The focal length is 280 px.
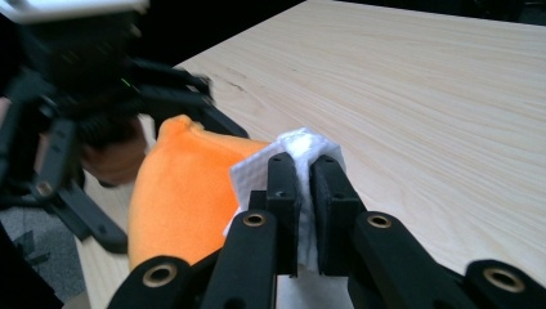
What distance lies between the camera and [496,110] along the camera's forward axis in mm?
281

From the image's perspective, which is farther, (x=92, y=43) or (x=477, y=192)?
(x=477, y=192)

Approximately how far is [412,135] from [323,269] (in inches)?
9.63

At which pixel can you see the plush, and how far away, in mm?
(179, 193), 112 mm

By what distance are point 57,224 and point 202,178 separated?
155.0 centimetres

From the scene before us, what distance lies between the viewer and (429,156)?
25.8cm

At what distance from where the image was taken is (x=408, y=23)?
46.0 cm

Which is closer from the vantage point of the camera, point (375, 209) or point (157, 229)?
point (157, 229)

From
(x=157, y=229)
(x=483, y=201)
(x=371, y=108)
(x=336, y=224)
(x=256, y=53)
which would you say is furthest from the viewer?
(x=256, y=53)

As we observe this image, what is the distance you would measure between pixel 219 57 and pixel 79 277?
1.06 meters

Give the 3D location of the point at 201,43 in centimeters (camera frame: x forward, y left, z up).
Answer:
(65.2, 16.6, 26.0)

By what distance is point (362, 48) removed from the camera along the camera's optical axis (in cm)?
43.2

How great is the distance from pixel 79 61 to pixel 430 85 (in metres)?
0.35

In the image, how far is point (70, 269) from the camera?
43.03 inches

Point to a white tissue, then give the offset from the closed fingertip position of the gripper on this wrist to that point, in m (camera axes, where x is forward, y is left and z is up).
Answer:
(296, 147), offset (-0.018, 0.001, 0.009)

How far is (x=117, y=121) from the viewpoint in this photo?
18.6 cm

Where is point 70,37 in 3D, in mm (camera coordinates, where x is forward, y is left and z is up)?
(148, 108, 62)

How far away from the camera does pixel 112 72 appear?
0.592 ft

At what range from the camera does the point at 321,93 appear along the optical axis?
1.210 ft
